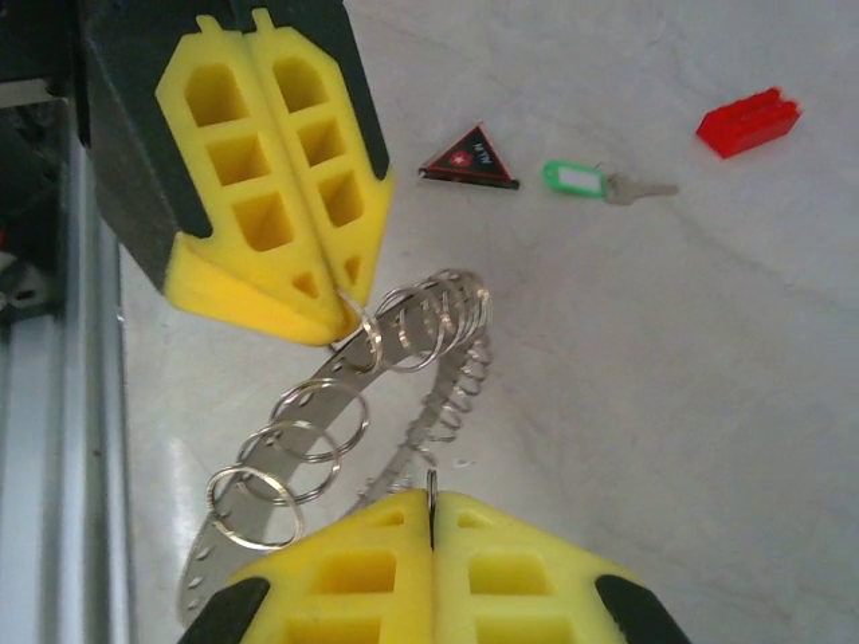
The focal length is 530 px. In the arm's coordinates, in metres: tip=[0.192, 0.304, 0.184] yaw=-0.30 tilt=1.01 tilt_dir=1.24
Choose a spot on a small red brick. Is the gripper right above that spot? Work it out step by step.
Small red brick: at (748, 121)
Going straight down, the gripper lands at: (414, 598)
Offset right in the picture ≈ 0.236 m
Offset up in the picture ≈ 0.297 m
Picture right, in the arm's axes = (cos(yaw), sin(yaw)) = (cos(-0.30), sin(-0.30)) = (0.955, -0.296)
Picture up, in the arm's axes = (-sin(yaw), cos(yaw)) = (0.296, 0.955)
Move = offset right * picture right + offset up * picture up = 0.236 * (0.955, -0.296) + 0.297 * (0.296, 0.955) = (0.313, 0.214) m
Target = tip + move = (0.192, 0.304) + (0.313, 0.214) = (0.505, 0.518) m
Distance to move = sqrt(0.313^2 + 0.214^2) = 0.379 m
Lined up (within 0.02 m)? 0.379 >= 0.02, so no
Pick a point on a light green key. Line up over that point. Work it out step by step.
Light green key: at (577, 177)
Going straight down, the gripper lands at: (414, 598)
Offset right in the picture ≈ 0.112 m
Offset up in the picture ≈ 0.255 m
Picture right, in the arm's axes = (cos(yaw), sin(yaw)) = (cos(-0.30), sin(-0.30)) = (0.955, -0.296)
Picture up, in the arm's axes = (-sin(yaw), cos(yaw)) = (0.296, 0.955)
Move = offset right * picture right + offset up * picture up = 0.112 * (0.955, -0.296) + 0.255 * (0.296, 0.955) = (0.182, 0.210) m
Target = tip + move = (0.192, 0.304) + (0.182, 0.210) = (0.374, 0.514) m
Distance to move = sqrt(0.182^2 + 0.210^2) = 0.278 m
Lined up already (within 0.02 m)? 0.278 >= 0.02, so no
